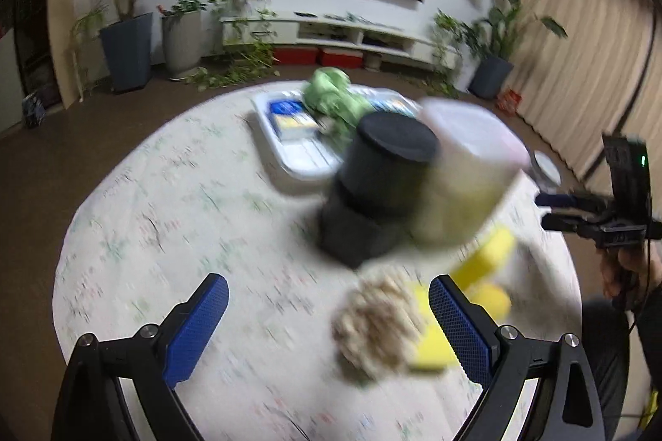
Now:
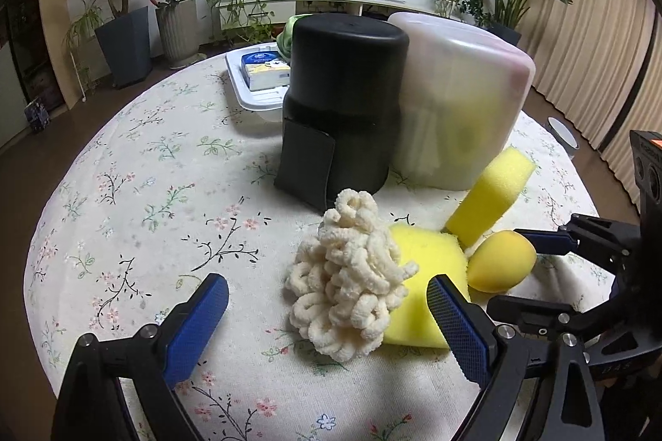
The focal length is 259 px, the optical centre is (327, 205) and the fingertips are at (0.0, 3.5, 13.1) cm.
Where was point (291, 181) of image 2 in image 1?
[334, 247]
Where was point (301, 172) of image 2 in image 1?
[344, 242]
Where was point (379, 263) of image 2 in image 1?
[414, 319]
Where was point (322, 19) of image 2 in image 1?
[376, 123]
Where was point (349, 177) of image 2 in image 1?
[379, 246]
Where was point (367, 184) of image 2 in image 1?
[387, 246]
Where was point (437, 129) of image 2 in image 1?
[445, 209]
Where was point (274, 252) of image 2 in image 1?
[324, 304]
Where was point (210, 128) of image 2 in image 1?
[248, 182]
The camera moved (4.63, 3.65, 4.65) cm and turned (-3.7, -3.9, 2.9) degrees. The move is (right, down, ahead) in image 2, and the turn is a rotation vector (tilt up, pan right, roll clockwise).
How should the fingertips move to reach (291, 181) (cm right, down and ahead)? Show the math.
Same point in image 1: (334, 247)
Lens distortion: small
With the camera's turn undone = (334, 247) rotated by (3.7, 3.9, -2.9) degrees = (353, 229)
Shift in x = 353 − 291 = 62 px
Pixels from centre = 353 − 327 = 26 px
Depth = (focal length × move right − pixels from centre × move ahead) / shift = (259 × 4.63 − 26 × 4.65) / 62 = (1199.17 − 120.9) / 62 = 1078.27 / 62 = 17.4 cm
Right of the camera = (x − centre x) × depth / focal length = (291 − 327) × 17.4 / 259 = -2.4 cm
Down from the camera = (y − centre y) × depth / focal length = (181 − 205) × 17.4 / 259 = -1.6 cm
Offset = (right, down, depth) − fingertips = (-2.4, -1.6, 17.4) − (0.0, 3.5, 13.1) = (-2.4, -5.1, 4.3) cm
Is that point where the fingertips would close? no
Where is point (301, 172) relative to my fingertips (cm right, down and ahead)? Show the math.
Same point in image 1: (344, 242)
Lens distortion: small
With the camera's turn undone = (344, 242) rotated by (3.7, 3.9, -2.9) degrees = (363, 224)
Shift in x = 363 − 301 = 62 px
Pixels from centre = 363 − 327 = 36 px
Depth = (focal length × move right − pixels from centre × move ahead) / shift = (259 × 4.63 − 36 × 4.65) / 62 = (1199.17 − 167.4) / 62 = 1031.77 / 62 = 16.6 cm
Right of the camera = (x − centre x) × depth / focal length = (301 − 327) × 16.6 / 259 = -1.7 cm
Down from the camera = (y − centre y) × depth / focal length = (172 − 205) × 16.6 / 259 = -2.1 cm
Offset = (right, down, depth) − fingertips = (-1.7, -2.1, 16.6) − (0.0, 3.5, 13.1) = (-1.7, -5.6, 3.5) cm
Is that point where the fingertips would close? no
